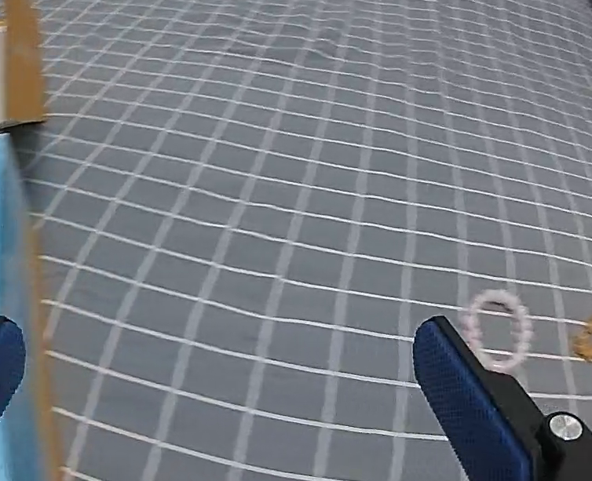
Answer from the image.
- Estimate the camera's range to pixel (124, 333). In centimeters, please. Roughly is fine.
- 32 cm
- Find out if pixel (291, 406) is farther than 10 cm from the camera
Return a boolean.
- True
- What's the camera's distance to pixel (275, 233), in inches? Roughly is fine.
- 16 in
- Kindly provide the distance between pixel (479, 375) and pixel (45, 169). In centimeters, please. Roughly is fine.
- 42 cm
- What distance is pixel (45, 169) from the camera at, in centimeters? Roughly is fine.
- 40 cm
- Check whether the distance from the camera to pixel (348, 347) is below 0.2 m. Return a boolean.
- False
